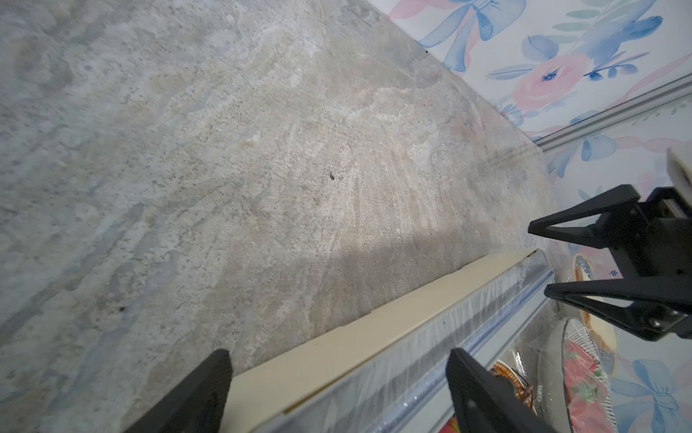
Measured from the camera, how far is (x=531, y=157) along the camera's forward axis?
556 mm

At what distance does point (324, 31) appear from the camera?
9.01 inches

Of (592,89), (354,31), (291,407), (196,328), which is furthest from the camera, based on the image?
(592,89)

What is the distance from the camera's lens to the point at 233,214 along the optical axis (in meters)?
0.144

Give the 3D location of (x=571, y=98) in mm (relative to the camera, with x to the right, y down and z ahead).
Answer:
(508, -251, 533)

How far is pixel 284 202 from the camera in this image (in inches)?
6.52

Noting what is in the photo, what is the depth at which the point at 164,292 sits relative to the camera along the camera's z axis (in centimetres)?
11.8

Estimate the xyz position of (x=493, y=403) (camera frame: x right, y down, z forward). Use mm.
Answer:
(42, 48, 67)

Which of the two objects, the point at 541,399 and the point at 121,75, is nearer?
the point at 121,75

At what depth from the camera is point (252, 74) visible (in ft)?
0.565

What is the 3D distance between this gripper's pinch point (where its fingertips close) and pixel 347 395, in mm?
20

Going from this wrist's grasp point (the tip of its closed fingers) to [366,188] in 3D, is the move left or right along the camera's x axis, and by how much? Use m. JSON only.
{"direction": "right", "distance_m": 0.022}

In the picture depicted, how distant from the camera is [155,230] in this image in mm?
121

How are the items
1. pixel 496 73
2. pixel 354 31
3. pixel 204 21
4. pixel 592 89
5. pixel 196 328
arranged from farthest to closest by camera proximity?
pixel 592 89
pixel 496 73
pixel 354 31
pixel 204 21
pixel 196 328

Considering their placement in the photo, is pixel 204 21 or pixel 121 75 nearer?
pixel 121 75

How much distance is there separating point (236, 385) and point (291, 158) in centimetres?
13.1

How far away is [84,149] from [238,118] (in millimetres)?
76

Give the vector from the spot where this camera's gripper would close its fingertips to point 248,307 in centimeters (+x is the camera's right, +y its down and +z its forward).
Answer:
(-5.3, -0.4, 4.3)

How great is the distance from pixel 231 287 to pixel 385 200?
0.146 m

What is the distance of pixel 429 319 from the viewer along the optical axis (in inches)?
5.77

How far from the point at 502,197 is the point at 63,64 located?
0.492 metres

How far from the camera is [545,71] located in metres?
0.460

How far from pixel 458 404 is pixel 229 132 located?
17.4 centimetres

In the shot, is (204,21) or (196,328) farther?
(204,21)

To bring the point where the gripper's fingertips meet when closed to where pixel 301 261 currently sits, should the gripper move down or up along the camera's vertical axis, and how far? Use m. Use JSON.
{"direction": "up", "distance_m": 0.024}

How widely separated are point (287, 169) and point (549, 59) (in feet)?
1.789

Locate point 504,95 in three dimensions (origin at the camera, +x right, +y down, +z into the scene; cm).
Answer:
(34.3, -24.5, 50.7)
